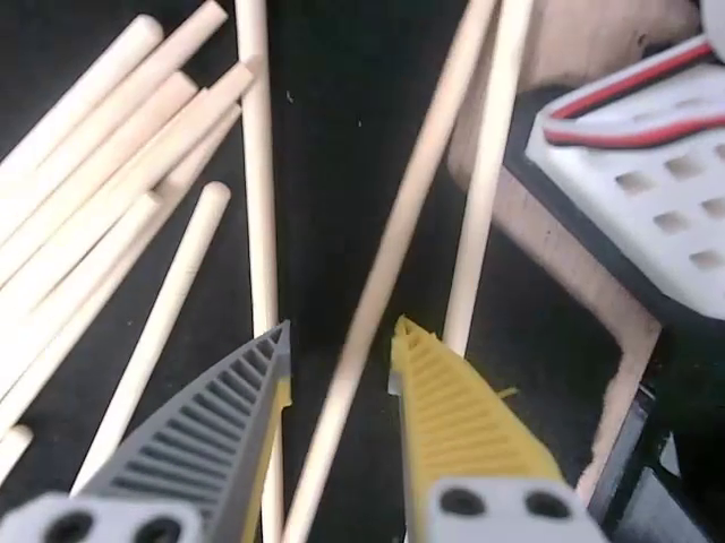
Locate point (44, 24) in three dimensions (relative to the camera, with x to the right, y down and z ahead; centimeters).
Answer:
(-7.1, -5.6, 12.0)

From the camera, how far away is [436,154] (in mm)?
122

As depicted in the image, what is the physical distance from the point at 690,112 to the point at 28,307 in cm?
15.6

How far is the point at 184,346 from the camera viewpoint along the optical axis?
13.5 cm

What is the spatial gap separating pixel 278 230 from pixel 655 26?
97 millimetres

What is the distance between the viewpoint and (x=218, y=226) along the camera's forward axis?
0.128 m

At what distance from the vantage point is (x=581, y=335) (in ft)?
0.426

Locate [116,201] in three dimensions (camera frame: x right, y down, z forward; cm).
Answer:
(-5.7, -1.6, 12.7)

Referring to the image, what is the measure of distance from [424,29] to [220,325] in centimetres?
8.7

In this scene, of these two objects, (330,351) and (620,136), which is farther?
(330,351)

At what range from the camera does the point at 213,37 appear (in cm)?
12.1

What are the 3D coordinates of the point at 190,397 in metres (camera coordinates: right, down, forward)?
(-0.031, 0.026, 0.099)

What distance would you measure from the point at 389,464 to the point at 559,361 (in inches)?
2.07

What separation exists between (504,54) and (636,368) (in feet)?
0.275

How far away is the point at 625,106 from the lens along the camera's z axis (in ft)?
0.324

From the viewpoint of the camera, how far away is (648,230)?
4.01 inches

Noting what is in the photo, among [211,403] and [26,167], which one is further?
[26,167]

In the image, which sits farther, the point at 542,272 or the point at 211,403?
the point at 542,272

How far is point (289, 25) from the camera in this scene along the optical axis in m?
0.120

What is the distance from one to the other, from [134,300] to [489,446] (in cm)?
9.3

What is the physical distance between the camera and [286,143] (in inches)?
4.87
